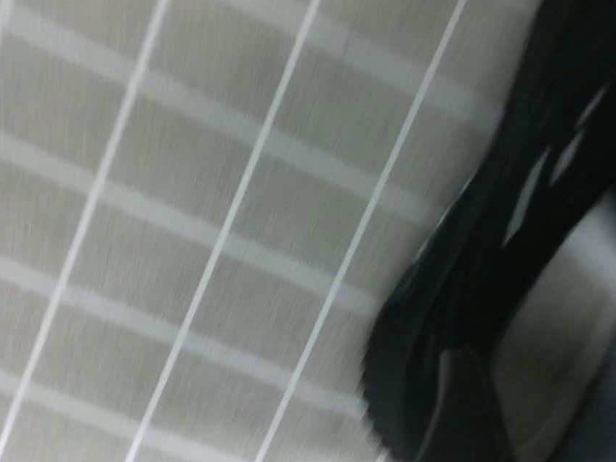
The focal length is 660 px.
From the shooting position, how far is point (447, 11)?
0.778 feet

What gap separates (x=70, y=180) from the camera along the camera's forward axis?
0.816ft

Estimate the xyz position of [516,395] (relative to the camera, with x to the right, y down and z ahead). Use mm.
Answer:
(82, 65, 252)

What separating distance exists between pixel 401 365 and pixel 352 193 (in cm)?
7.1

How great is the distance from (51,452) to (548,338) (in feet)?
0.654

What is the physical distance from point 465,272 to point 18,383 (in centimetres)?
17.6

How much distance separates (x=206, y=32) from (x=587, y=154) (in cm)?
14.4

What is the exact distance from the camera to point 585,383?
0.252 metres

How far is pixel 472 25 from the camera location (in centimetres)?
23.8

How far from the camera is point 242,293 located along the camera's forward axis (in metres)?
0.257

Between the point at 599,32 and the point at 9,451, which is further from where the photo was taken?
the point at 9,451

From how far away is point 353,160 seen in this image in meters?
0.247

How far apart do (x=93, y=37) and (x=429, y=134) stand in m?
0.124

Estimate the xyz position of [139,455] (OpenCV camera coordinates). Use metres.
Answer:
(-0.067, 0.090, 0.267)

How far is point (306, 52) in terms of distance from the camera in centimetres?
24.0

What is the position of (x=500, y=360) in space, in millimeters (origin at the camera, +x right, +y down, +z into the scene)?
(74, 50, 248)

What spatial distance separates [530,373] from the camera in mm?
250

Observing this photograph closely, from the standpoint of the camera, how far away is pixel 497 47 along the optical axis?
24.0 centimetres

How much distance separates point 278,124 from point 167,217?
5.4cm

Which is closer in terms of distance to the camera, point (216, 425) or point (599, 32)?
point (599, 32)
